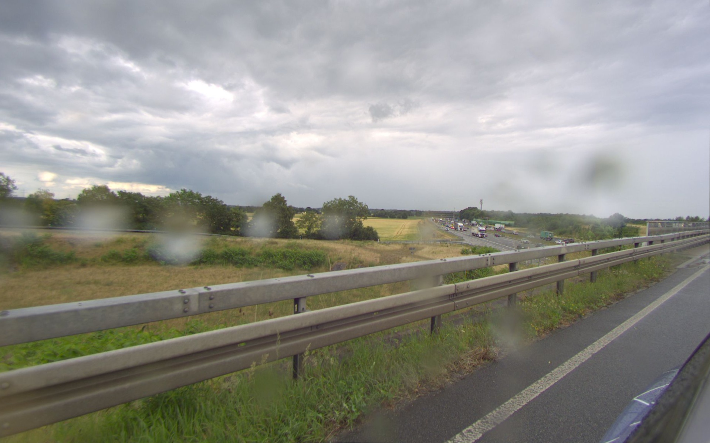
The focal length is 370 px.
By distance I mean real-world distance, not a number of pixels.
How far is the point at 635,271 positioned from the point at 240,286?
55.6m

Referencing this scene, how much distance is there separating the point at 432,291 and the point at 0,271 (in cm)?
7220

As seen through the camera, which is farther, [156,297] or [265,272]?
[265,272]

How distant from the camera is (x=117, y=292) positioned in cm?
5103

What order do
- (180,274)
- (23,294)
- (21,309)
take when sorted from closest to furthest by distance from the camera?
(21,309) → (23,294) → (180,274)

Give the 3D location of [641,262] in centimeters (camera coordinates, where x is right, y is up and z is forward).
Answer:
(862, -129, 1086)

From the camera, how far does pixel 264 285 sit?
60.1 m

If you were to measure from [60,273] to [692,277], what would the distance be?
267 ft

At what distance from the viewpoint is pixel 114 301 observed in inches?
1860

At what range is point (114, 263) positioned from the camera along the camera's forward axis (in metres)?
74.1

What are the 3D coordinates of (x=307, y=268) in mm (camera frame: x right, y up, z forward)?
(-8934, -10264, 76032)

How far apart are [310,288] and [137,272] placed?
33.6 metres

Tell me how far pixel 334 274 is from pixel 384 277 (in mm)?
10772

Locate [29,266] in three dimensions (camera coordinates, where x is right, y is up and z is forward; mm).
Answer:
(-57888, -8630, 66328)

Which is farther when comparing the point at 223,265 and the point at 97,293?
the point at 223,265

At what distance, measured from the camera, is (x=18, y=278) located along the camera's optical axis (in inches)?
2337

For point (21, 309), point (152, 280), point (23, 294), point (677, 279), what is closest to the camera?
point (677, 279)

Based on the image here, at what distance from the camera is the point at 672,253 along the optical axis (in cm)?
1387

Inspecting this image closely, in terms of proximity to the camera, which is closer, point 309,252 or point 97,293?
point 97,293

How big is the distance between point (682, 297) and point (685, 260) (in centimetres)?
887

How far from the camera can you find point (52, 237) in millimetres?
75511

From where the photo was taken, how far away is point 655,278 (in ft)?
29.4

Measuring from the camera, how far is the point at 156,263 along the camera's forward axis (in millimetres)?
77153
